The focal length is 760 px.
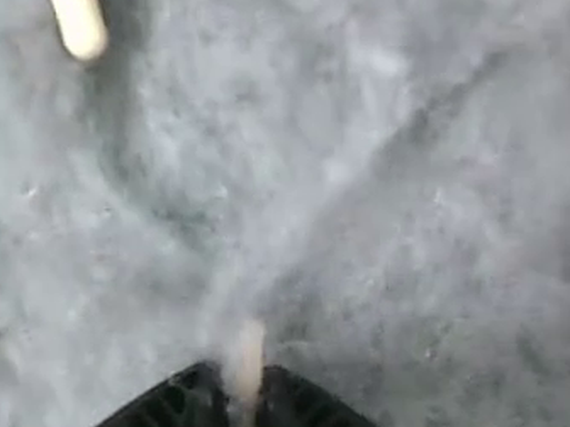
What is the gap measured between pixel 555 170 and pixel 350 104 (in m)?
0.035

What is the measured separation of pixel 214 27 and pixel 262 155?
2.0 centimetres

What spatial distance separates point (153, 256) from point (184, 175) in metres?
0.014

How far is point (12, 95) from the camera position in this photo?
11.4 cm

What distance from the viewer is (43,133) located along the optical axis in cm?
11.6

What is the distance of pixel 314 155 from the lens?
119 mm

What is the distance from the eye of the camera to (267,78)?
11.6 centimetres

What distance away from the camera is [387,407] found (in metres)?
0.129

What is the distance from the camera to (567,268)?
0.126 m

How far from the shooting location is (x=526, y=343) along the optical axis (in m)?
0.129

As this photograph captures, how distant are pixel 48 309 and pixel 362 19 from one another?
0.066 m

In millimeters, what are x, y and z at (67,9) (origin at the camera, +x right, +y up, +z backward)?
(-31, 29, -111)

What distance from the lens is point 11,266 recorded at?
0.393ft

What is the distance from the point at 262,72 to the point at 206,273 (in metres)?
0.033

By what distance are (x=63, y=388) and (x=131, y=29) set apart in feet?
0.190

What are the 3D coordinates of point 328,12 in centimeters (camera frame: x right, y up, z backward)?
(0.6, 2.9, -11.5)

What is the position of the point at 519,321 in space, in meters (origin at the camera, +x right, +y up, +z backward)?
(0.040, -0.018, -0.128)

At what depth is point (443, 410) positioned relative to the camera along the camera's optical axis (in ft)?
0.427
